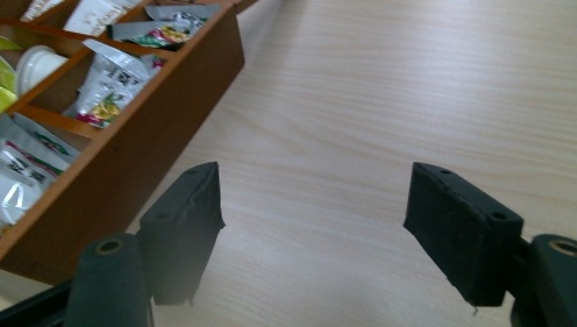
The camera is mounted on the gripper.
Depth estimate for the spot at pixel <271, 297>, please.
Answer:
about 14.6cm
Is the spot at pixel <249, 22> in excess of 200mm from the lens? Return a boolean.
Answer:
true
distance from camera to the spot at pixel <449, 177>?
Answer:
about 8.2cm
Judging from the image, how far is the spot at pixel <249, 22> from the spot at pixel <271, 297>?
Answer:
about 24.7cm
